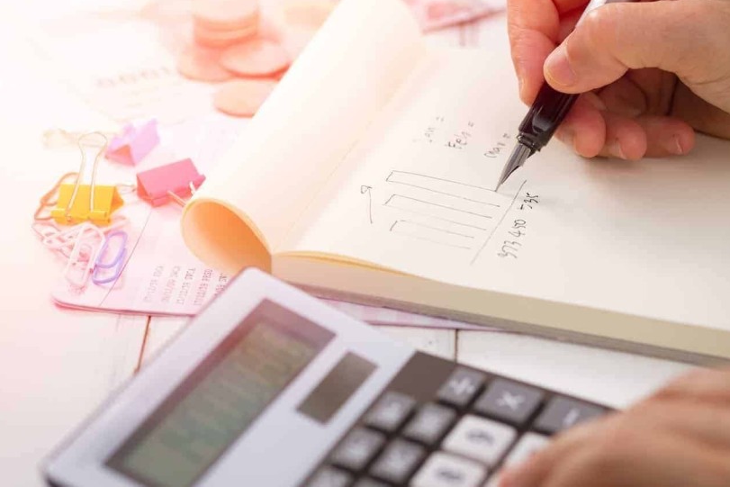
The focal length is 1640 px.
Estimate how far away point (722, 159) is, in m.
0.611
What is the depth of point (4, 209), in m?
0.618
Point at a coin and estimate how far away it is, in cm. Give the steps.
Location: (256, 58)
Edge pixels: (220, 58), (288, 57)
Size in the image = √((288 − 220)² + (58 − 57)²) = 68 px
Physical size ≈ 2.9 cm
Depth = focal length × physical size / size in the image = 1640 × 2.9 / 68 = 69.9 cm
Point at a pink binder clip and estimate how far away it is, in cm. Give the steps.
Location: (169, 183)
Edge pixels: (137, 190), (202, 175)
Size in the image = √((202 − 137)² + (190 − 175)²) = 67 px
Physical size ≈ 2.5 cm
Depth = focal length × physical size / size in the image = 1640 × 2.5 / 67 = 61.2 cm
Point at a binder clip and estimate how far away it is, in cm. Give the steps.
Location: (87, 193)
Edge pixels: (80, 221), (100, 133)
Size in the image = √((100 − 80)² + (221 − 133)²) = 90 px
Physical size ≈ 3.4 cm
Depth = focal length × physical size / size in the image = 1640 × 3.4 / 90 = 62.0 cm
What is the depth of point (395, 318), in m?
0.561
